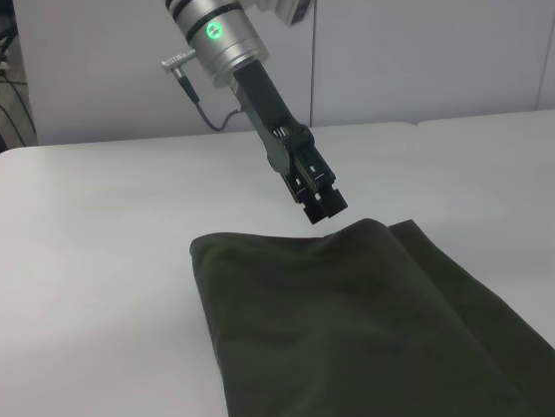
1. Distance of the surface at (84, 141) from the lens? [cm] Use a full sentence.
Seen from the camera, the surface at (84, 141) lies at a depth of 87.8cm.
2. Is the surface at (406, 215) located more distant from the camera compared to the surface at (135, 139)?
no
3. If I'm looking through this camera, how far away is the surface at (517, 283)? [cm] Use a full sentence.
The surface at (517, 283) sits 54.0cm from the camera.
